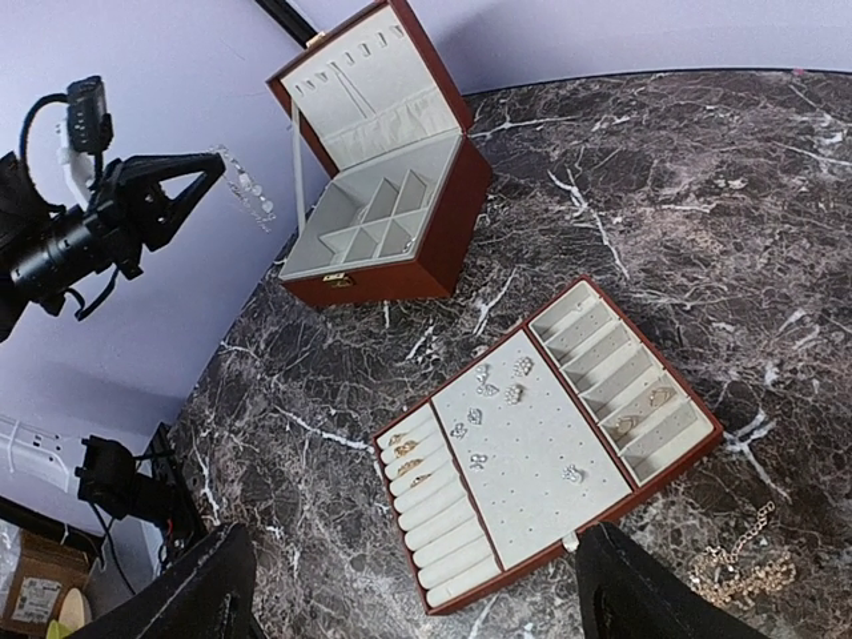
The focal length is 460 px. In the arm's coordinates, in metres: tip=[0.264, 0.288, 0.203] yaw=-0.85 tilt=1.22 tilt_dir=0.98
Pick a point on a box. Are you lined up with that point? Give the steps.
Box: at (561, 429)
Going straight down, the gripper lands at: (609, 585)
Error right in the picture ≈ -0.010 m
Error up in the picture ≈ 0.099 m
Picture right, in the arm's axes = (cos(yaw), sin(yaw)) = (cos(-0.85), sin(-0.85)) = (0.660, -0.751)
Picture up, in the arm's axes = (-sin(yaw), cos(yaw)) = (0.751, 0.660)
Move = error right × picture right + error up × picture up = -0.010 × (0.660, -0.751) + 0.099 × (0.751, 0.660) = (0.068, 0.073) m
Target = tip + move = (0.264, 0.288) + (0.068, 0.073) = (0.332, 0.361) m
Length of the move = √(0.068² + 0.073²) = 0.100 m
Lined up (within 0.02 m)? 0.100 ≥ 0.02, so no
